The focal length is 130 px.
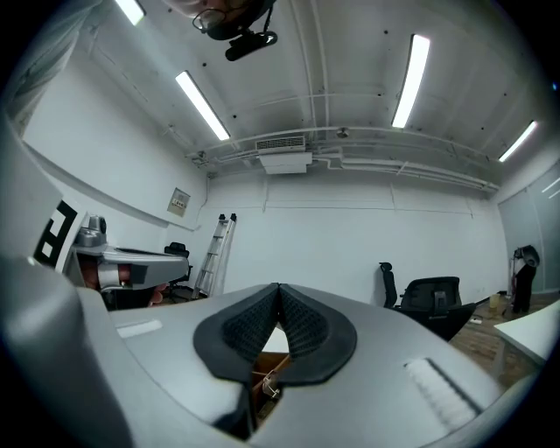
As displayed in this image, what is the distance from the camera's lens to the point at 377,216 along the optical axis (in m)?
2.16

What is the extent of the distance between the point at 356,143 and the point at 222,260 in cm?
362.3

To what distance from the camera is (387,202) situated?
217.1 centimetres

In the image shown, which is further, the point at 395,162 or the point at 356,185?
the point at 356,185

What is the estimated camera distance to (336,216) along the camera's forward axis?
94.05 inches

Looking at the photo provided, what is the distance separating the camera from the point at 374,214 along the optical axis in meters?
2.19

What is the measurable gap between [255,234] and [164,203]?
2111 mm

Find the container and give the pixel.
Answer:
(259, 365)

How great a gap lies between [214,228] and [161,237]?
4.024 ft

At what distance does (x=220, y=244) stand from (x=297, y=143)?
2.54 meters

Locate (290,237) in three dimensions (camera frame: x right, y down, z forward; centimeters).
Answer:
(20.5, 27.1, 250.6)

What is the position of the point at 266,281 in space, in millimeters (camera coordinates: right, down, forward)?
(-240, 1080, 2337)

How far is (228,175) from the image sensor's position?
141.28 inches

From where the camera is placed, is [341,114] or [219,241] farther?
[219,241]

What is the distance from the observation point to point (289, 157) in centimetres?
227.0

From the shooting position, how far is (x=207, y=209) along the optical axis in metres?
3.35

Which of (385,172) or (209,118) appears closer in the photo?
(209,118)

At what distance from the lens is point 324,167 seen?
2.82 meters
